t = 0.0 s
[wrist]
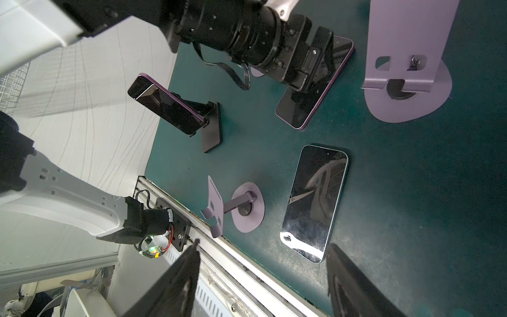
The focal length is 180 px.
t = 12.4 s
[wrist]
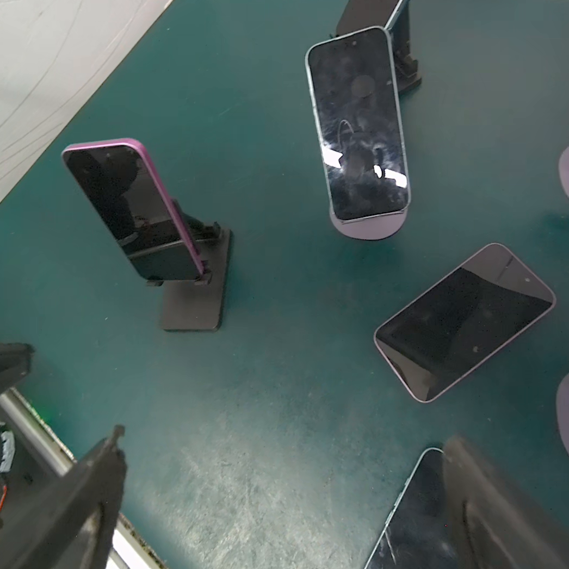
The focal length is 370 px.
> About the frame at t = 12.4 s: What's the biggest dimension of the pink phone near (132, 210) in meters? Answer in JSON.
{"value_m": 0.149}
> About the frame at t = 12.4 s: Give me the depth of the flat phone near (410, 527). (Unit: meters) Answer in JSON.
{"value_m": 0.276}
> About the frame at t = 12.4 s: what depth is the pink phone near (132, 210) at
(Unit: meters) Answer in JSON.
{"value_m": 0.314}
